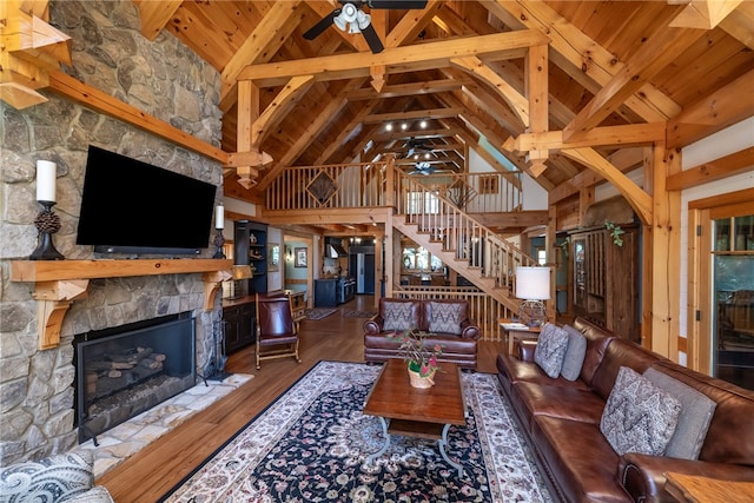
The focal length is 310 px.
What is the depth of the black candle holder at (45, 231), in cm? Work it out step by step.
Edge pixels: (46, 202), (46, 260)
Physical size ≈ 39.3 cm
Apparent size = 260 - 202 = 58 px
Depth = focal length × physical size / apparent size = 310 × 39.3 / 58 = 210.1 cm
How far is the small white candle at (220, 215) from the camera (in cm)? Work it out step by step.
Edge pixels: (220, 204), (219, 229)
Physical size ≈ 31.0 cm
Apparent size = √((220 - 219)² + (229 - 204)²) = 25 px
Depth = focal length × physical size / apparent size = 310 × 31.0 / 25 = 384.4 cm
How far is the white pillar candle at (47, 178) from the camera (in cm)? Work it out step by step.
Edge pixels: (46, 160), (46, 202)
Physical size ≈ 28.0 cm
Apparent size = 202 - 160 = 42 px
Depth = focal length × physical size / apparent size = 310 × 28.0 / 42 = 206.7 cm
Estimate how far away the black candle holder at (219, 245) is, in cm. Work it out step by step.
Edge pixels: (220, 228), (218, 259)
Physical size ≈ 36.8 cm
Apparent size = √((220 - 218)² + (259 - 228)²) = 31 px
Depth = focal length × physical size / apparent size = 310 × 36.8 / 31 = 368.0 cm
